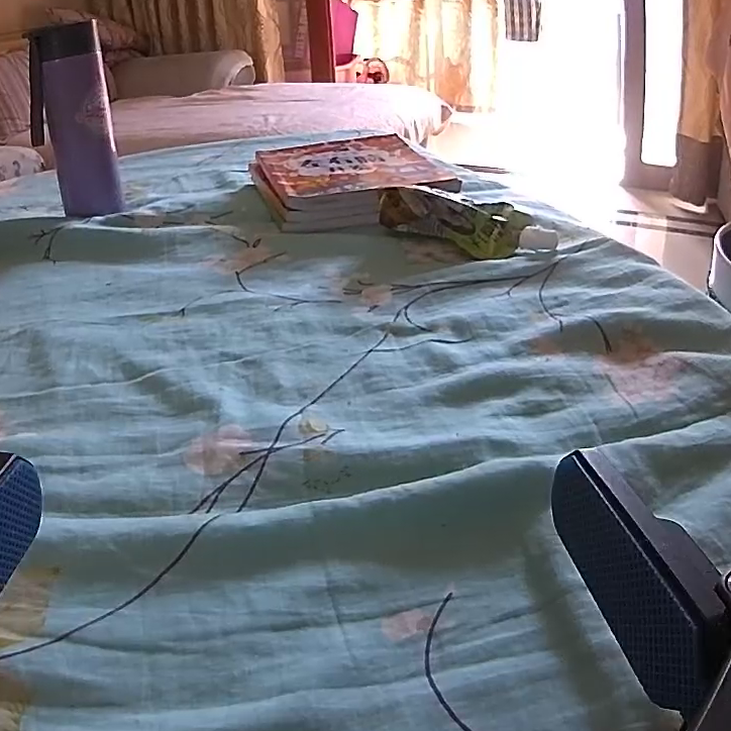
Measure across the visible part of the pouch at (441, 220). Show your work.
Real size ≈ 14.0 cm
Edge pixels: (378, 208), (557, 244)
Size in pixels = √((557 - 378)² + (244 - 208)²) = 183 px
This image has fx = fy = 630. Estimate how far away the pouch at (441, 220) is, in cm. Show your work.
Depth = focal length × real size / size in pixels = 630 × 14.0 / 183 = 48.2 cm
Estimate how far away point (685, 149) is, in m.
1.890
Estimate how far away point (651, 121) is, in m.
2.095
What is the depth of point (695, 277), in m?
1.475
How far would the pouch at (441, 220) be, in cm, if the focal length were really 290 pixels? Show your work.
Depth = focal length × real size / size in pixels = 290 × 14.0 / 183 = 22.2 cm
